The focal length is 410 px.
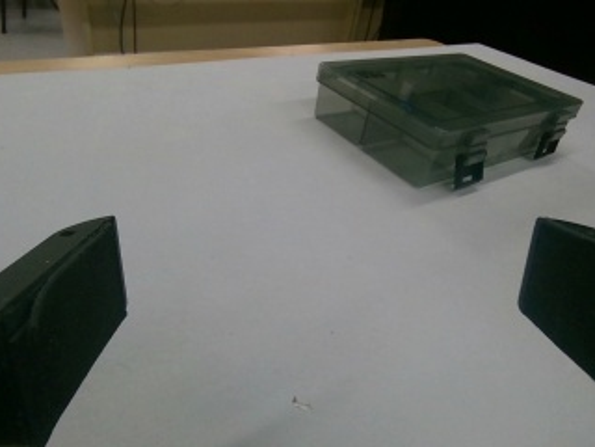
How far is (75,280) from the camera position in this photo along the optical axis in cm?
7.0

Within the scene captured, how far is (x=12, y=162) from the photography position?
243mm

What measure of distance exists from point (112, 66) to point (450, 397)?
1.482 ft

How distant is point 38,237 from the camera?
0.654 ft

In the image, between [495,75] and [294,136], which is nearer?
[294,136]

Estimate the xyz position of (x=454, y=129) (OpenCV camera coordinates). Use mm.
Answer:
(103, -62, 270)

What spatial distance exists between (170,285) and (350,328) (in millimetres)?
87

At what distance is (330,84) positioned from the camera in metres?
0.33

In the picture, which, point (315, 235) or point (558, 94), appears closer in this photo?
point (315, 235)

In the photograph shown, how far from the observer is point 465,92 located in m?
0.35

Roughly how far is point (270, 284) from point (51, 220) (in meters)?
0.12

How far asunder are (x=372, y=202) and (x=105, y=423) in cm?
19.8

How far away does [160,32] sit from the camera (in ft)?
4.86

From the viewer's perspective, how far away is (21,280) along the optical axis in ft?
0.20

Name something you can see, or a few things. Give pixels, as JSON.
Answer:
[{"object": "box", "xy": [445, 105]}]

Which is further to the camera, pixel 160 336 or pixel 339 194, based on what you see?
pixel 339 194

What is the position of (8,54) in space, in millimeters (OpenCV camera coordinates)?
(-1602, -932, 2144)

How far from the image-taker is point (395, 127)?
28.8cm
